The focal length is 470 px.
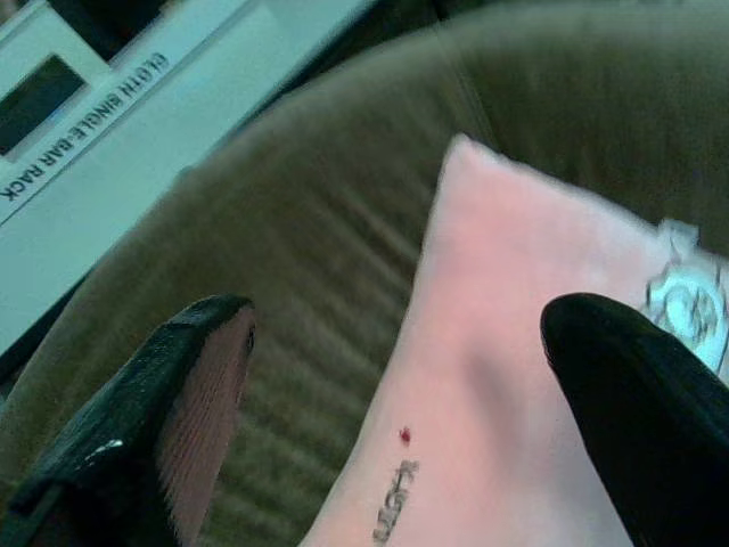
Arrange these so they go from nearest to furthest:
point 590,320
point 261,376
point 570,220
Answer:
point 590,320 < point 570,220 < point 261,376

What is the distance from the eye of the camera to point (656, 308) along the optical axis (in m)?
0.314

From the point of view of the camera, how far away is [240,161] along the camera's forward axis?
40.6cm

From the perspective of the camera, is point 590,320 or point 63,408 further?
point 63,408

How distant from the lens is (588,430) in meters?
0.087

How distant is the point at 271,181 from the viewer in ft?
1.312

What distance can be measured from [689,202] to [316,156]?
300 millimetres

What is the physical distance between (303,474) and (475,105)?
348 mm

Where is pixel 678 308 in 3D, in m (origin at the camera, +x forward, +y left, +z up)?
(0.315, -0.213, -0.023)

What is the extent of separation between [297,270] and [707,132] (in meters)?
0.328

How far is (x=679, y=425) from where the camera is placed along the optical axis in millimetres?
62

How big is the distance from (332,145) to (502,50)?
16.6 cm

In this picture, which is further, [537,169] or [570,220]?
[537,169]

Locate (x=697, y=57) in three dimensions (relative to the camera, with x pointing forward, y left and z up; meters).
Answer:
(0.330, -0.237, 0.156)

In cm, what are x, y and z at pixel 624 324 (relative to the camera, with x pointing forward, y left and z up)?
(8.0, -4.5, -0.9)

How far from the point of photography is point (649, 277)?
0.322 metres

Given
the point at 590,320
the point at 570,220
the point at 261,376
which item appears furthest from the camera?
the point at 261,376

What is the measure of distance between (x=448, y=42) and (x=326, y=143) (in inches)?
5.68

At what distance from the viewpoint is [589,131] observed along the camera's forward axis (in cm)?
36.6

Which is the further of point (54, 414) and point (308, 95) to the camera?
point (308, 95)

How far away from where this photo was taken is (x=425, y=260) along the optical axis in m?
0.381

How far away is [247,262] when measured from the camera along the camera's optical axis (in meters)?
0.391

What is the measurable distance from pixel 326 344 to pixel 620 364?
340 millimetres
